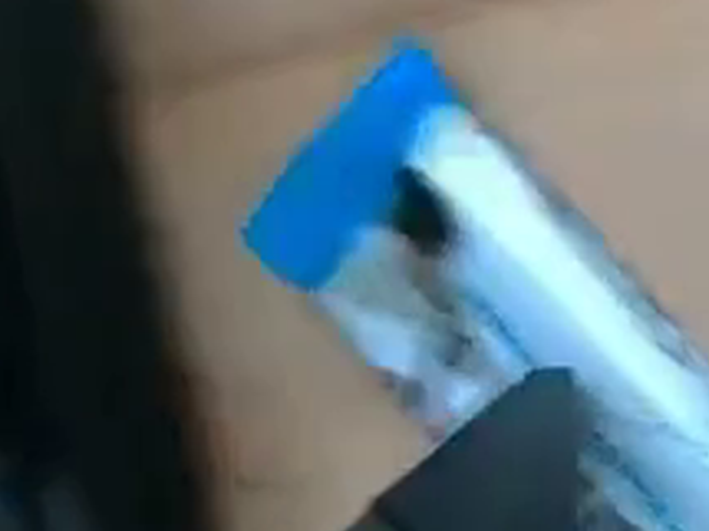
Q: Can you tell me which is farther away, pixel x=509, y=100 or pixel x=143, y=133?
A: pixel x=143, y=133
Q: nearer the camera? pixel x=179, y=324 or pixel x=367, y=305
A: pixel x=367, y=305
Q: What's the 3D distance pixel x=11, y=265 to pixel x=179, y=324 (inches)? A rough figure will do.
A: 1 inch
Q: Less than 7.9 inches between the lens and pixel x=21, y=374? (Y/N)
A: Y
